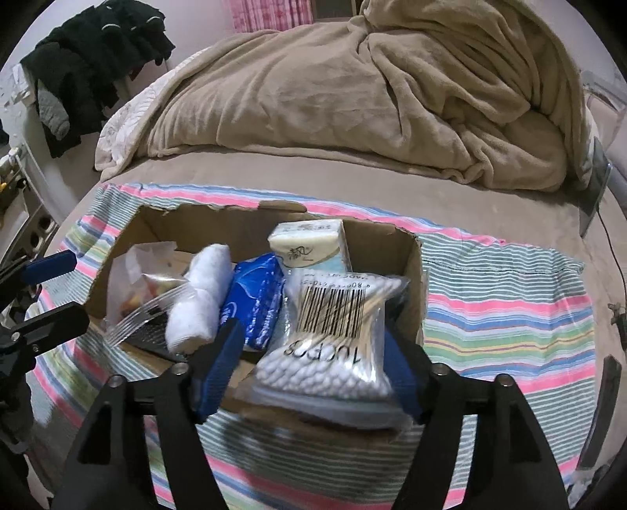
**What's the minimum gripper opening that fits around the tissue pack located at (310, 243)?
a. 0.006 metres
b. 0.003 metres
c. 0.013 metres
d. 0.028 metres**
d

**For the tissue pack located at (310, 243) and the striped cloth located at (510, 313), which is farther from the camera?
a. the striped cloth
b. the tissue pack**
a

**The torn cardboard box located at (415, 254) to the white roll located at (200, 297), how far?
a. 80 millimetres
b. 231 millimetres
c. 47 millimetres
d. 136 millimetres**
d

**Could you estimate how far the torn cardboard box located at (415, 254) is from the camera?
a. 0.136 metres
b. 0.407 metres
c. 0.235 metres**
a

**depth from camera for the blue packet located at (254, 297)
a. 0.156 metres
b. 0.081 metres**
a

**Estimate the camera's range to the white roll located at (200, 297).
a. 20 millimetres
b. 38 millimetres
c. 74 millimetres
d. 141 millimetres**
d

